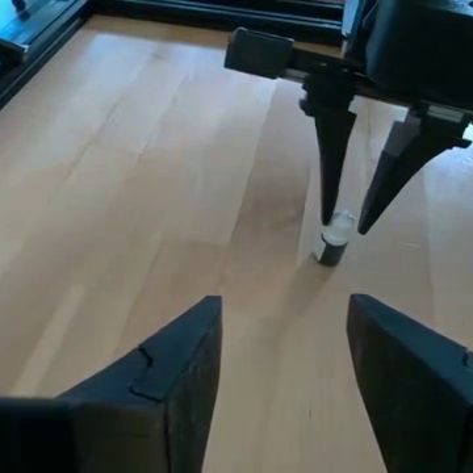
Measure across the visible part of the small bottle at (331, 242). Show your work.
True span ≈ 4.0 cm
Opposite edges: (321, 264), (347, 212)
Apparent span = √((347 − 321)² + (264 − 212)²) = 58 px
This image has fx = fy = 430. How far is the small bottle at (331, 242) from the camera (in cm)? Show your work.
Depth = focal length × true span / apparent span = 430 × 4.0 / 58 = 29.7 cm
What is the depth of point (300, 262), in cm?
29.8
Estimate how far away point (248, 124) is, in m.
0.395
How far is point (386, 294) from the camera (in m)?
0.284
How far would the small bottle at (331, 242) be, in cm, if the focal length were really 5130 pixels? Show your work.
Depth = focal length × true span / apparent span = 5130 × 4.0 / 58 = 353.8 cm
